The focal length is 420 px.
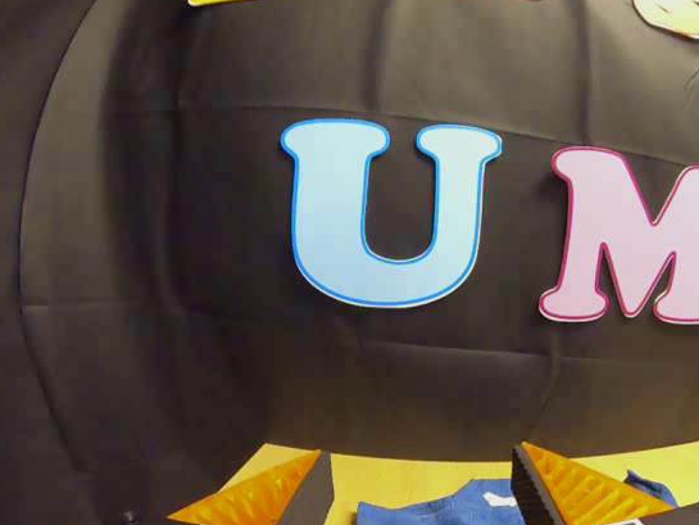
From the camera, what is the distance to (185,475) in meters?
0.683

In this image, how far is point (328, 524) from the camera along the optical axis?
46.0 cm

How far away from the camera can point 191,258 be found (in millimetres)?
648

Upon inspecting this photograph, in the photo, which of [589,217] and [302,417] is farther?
[302,417]

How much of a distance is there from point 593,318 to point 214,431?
0.711 metres

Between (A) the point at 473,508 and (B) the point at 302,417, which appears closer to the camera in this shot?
(A) the point at 473,508

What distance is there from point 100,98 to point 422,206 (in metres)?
0.641

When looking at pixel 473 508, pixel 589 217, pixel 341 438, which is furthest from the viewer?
pixel 341 438

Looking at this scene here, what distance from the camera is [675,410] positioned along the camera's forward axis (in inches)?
21.56

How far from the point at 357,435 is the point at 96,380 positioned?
0.484 metres

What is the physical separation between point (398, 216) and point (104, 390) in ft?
2.036

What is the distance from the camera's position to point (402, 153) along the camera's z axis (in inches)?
23.18

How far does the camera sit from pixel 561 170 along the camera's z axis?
0.549 meters

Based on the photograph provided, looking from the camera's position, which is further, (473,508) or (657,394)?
(657,394)

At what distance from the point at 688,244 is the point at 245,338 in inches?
30.10

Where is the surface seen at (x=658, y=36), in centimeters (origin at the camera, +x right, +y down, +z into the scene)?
(53.3, -48.5, 47.7)

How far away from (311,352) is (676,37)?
3.078ft

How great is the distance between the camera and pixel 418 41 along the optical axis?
564 millimetres

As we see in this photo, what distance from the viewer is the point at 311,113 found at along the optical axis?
1.960 feet

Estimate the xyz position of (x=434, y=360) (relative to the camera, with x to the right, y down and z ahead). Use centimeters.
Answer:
(13.0, 17.5, 61.8)

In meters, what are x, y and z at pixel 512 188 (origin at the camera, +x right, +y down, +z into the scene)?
(0.241, -0.130, 0.572)

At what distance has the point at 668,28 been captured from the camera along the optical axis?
469mm

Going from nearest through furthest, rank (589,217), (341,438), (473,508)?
(473,508) → (589,217) → (341,438)
